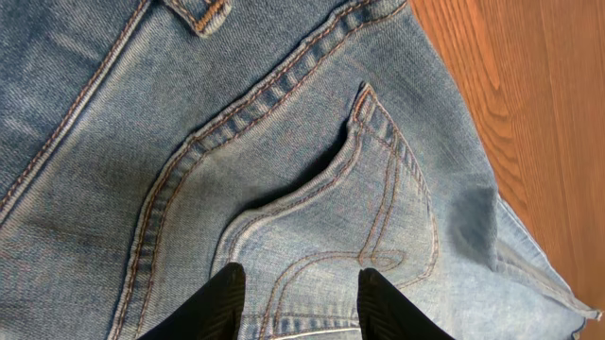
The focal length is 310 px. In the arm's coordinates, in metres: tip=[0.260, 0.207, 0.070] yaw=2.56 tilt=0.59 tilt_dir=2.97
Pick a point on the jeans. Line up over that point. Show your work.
Jeans: pixel (242, 131)
Spot straight below the gripper: (214, 197)
Offset right in the picture ≈ 0.017 m
Offset up in the picture ≈ 0.036 m
Picture right, in the arm's axes = (cos(yaw), sin(yaw)) = (cos(2.56), sin(2.56)) = (-0.836, 0.549)
Picture up, in the arm's axes = (-sin(yaw), cos(yaw)) = (-0.549, -0.836)
Move = offset right * picture right + offset up * picture up = 0.017 * (-0.836, 0.549) + 0.036 * (-0.549, -0.836) = (-0.034, -0.021) m
Target = tip + move = (0.260, 0.207) + (-0.034, -0.021) = (0.226, 0.186) m
Length of the move = sqrt((-0.034)^2 + (-0.021)^2) = 0.040 m
Already lined up (within 0.02 m)? 0.040 >= 0.02, so no
